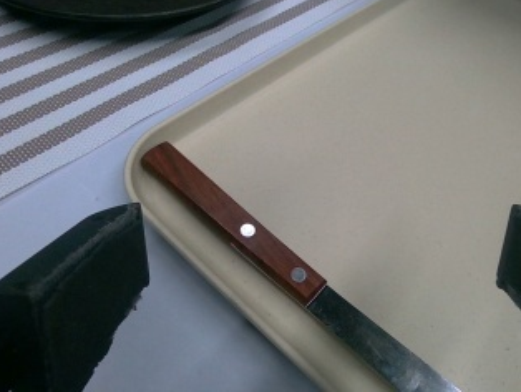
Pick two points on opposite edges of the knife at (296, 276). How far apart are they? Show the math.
Actual size ≈ 1.4 cm
Edge pixels: (285, 290), (308, 264)
Apparent size = √((308 - 285)² + (290 - 264)²) = 35 px
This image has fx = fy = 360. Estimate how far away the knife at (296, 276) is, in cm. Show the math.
Depth = focal length × actual size / apparent size = 360 × 1.4 / 35 = 14.4 cm
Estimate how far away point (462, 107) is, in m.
0.228
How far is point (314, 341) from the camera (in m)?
0.134
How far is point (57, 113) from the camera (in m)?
0.188
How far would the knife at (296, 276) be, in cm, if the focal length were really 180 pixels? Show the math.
Depth = focal length × actual size / apparent size = 180 × 1.4 / 35 = 7.2 cm
